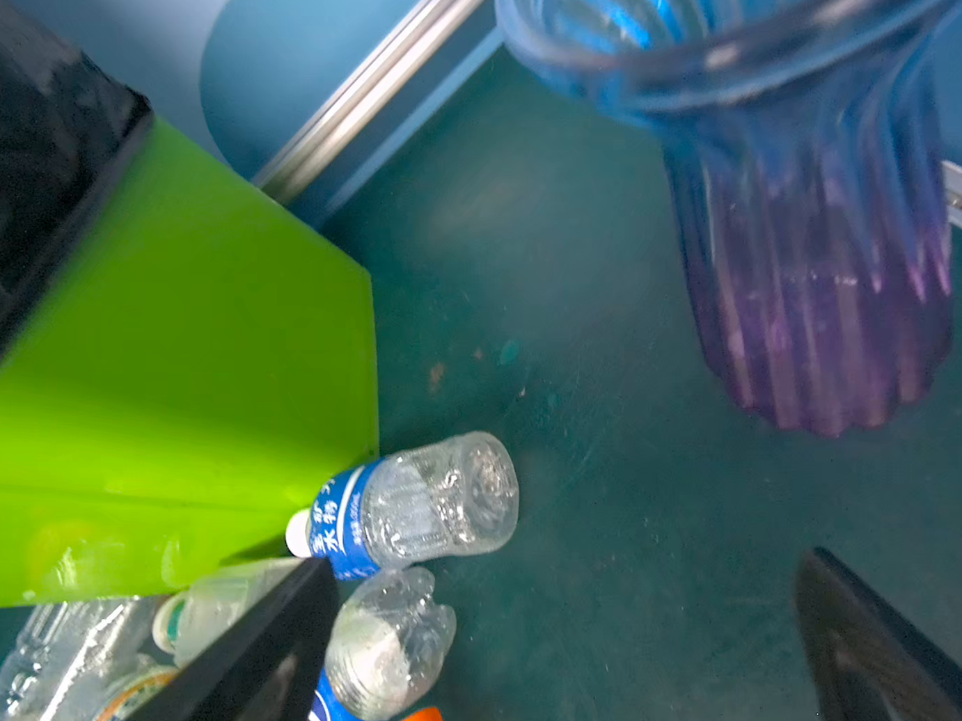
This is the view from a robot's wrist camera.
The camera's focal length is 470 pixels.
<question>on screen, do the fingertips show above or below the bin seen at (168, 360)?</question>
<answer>below</answer>
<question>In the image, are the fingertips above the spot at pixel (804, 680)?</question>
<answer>yes</answer>
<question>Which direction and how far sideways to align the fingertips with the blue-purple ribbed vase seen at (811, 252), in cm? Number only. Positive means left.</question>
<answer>-7.1</answer>
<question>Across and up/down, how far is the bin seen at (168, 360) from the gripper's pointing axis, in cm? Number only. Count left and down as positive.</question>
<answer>(+20.5, +4.9)</answer>
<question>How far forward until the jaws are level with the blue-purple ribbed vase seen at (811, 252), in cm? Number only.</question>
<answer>5.6</answer>
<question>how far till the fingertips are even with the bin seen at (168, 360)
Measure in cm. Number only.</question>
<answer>15.6</answer>
